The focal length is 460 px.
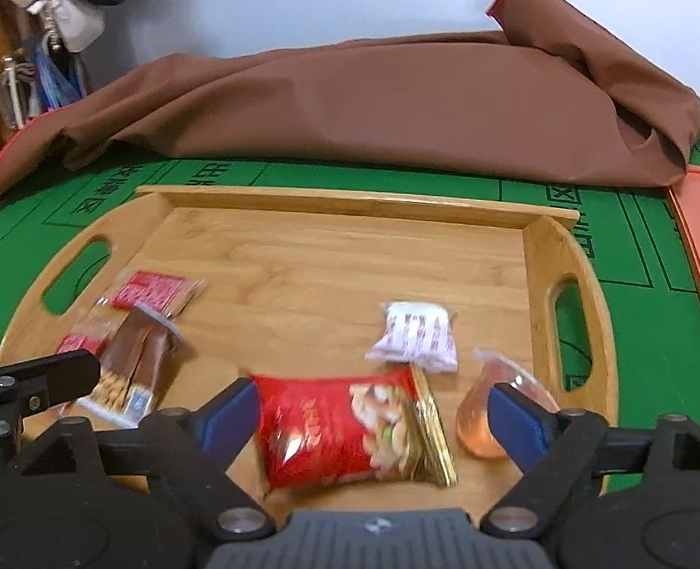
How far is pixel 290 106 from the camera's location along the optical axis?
43.2 centimetres

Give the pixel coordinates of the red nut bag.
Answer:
[354, 432]

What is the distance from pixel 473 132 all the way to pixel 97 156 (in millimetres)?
430

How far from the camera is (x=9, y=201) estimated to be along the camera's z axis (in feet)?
1.552

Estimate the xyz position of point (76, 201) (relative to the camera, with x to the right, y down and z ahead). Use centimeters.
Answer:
(-30.4, -8.9, 44.8)

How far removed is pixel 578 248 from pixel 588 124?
21.2 centimetres

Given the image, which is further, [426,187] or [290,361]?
[426,187]

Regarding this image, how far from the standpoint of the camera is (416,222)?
34.1 cm

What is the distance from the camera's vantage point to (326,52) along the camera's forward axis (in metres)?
0.461

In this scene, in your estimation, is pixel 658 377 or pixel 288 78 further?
pixel 288 78

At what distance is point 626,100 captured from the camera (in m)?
0.424

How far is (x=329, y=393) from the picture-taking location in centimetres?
18.8

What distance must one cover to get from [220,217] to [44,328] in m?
0.166

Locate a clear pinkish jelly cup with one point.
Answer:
[479,414]

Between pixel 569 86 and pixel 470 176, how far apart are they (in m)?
0.171

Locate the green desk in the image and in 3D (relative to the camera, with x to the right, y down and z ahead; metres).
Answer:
[654,376], at (0.177, 0.056, 0.227)

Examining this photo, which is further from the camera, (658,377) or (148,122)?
(148,122)

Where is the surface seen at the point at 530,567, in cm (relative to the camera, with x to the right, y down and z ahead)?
(2.1, 3.4, 4.5)

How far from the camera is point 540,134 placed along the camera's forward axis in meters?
0.397

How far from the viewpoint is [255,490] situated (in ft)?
0.625

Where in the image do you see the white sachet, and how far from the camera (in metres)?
(417, 339), 0.226 metres

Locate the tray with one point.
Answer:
[323, 258]
